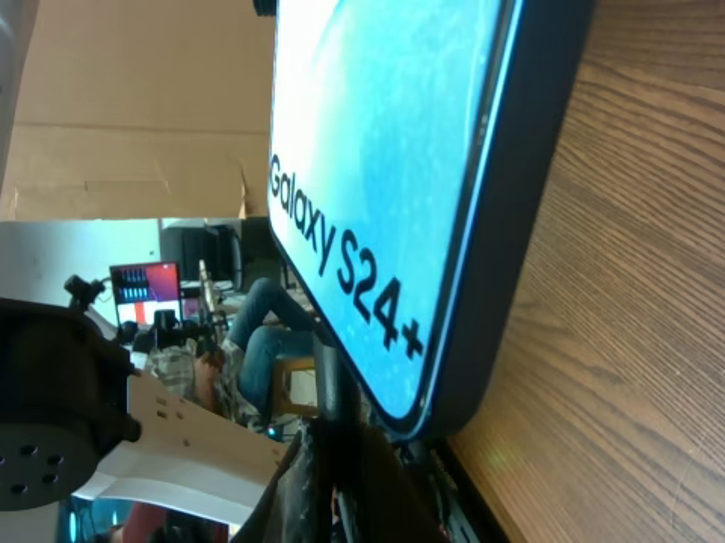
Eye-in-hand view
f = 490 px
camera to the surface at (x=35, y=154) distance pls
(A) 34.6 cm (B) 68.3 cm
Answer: B
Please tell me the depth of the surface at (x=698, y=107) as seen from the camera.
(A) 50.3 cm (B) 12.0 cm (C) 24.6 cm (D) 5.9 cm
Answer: C
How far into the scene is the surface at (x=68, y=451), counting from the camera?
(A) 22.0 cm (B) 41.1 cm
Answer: A
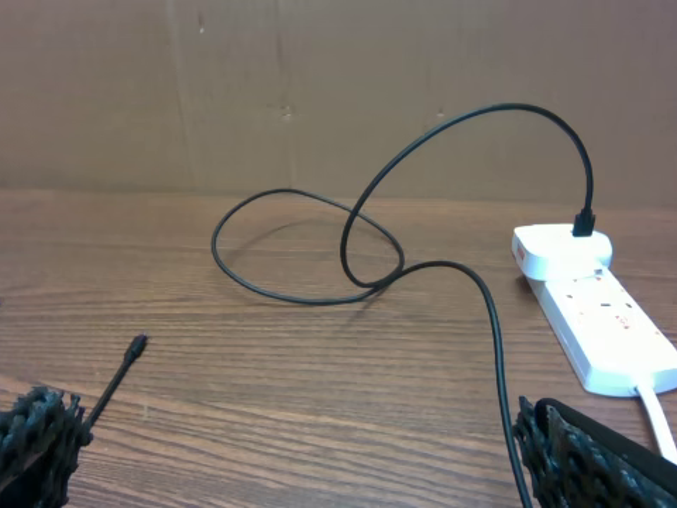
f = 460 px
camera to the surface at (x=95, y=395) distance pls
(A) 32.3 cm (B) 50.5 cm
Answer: A
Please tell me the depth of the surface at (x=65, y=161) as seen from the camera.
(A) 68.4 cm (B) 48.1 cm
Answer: A
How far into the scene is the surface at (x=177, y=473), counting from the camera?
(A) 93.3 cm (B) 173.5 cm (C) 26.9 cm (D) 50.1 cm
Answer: C
